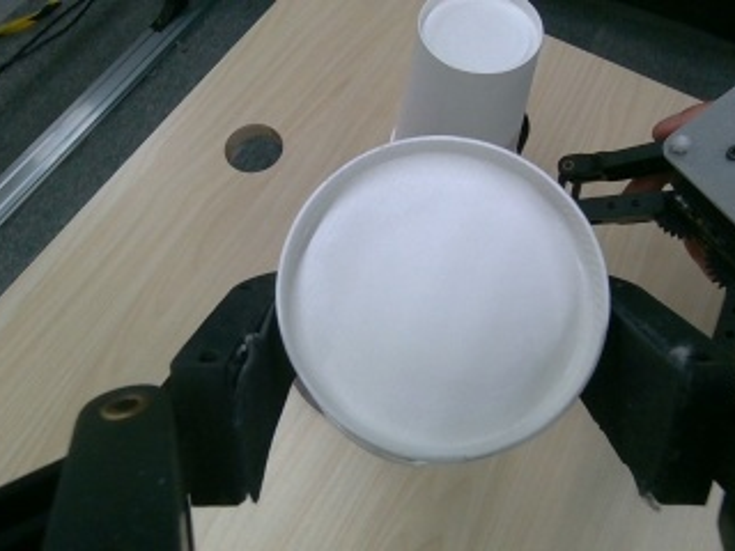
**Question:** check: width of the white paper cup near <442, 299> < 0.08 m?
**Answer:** Yes.

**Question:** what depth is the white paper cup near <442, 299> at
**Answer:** 8.4 cm.

